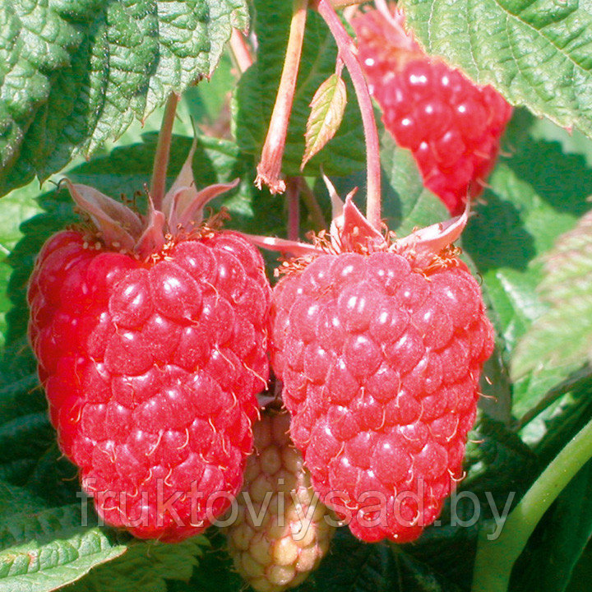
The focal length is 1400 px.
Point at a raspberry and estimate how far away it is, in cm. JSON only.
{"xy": [151, 368], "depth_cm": 13.2}
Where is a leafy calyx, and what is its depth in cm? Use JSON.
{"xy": [369, 237], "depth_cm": 13.8}
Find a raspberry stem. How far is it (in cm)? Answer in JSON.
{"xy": [163, 152], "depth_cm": 14.0}
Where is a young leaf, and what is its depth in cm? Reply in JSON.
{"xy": [324, 115], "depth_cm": 13.9}
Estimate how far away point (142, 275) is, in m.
0.133
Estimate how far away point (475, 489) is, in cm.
15.8
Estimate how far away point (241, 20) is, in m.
0.135
